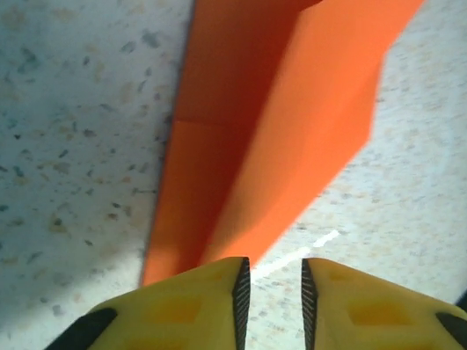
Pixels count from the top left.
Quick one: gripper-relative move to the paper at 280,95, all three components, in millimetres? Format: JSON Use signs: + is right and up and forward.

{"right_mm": 1, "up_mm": 35, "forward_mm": 45}

